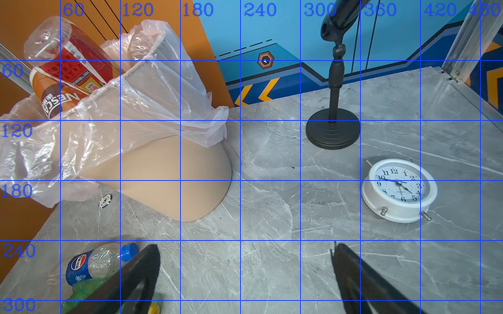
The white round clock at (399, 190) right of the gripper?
yes
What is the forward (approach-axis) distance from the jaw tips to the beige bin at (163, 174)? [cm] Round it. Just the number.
16
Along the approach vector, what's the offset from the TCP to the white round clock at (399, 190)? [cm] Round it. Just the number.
15
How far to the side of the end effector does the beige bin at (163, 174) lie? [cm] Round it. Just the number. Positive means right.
-12
